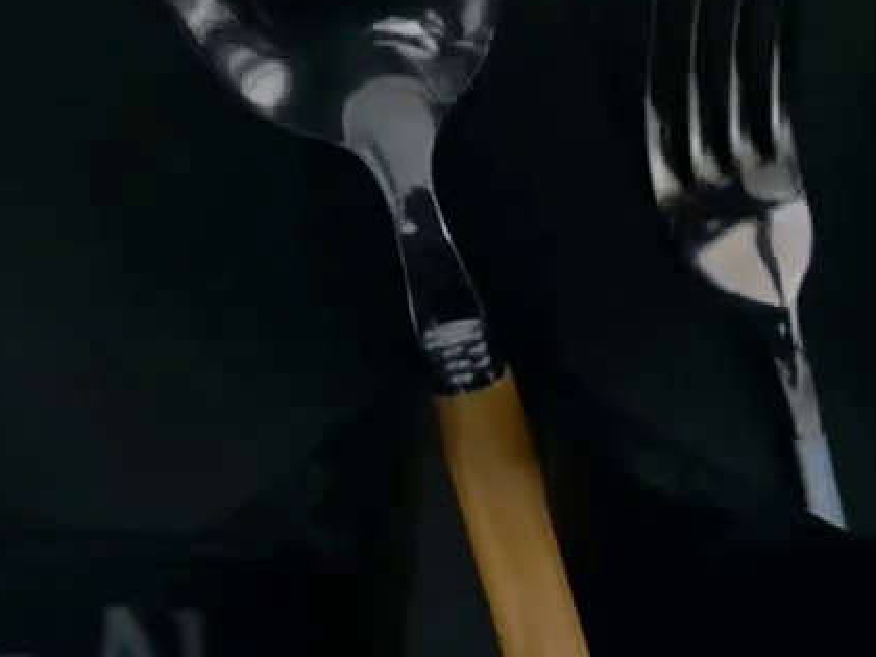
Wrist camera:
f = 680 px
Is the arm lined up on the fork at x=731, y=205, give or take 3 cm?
no
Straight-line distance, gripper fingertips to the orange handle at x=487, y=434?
1.0 cm
